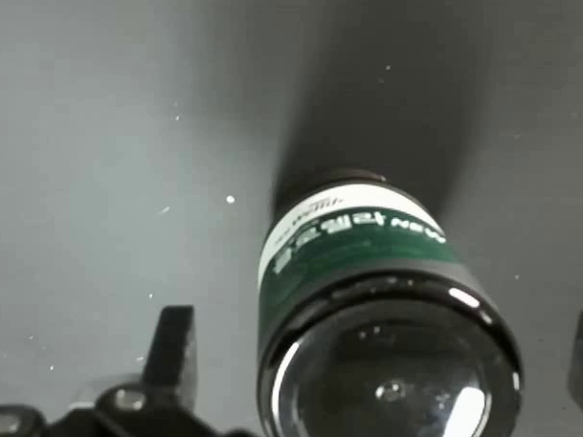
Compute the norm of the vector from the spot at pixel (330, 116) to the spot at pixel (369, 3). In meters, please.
0.041 meters.

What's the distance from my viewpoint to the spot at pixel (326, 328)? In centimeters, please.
16.5 centimeters.

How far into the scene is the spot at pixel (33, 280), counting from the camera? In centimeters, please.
27.9 centimeters.

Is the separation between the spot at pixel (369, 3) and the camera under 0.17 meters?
No.

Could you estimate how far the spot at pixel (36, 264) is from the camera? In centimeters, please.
27.7 centimeters.

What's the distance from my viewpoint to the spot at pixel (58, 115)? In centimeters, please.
25.8 centimeters.

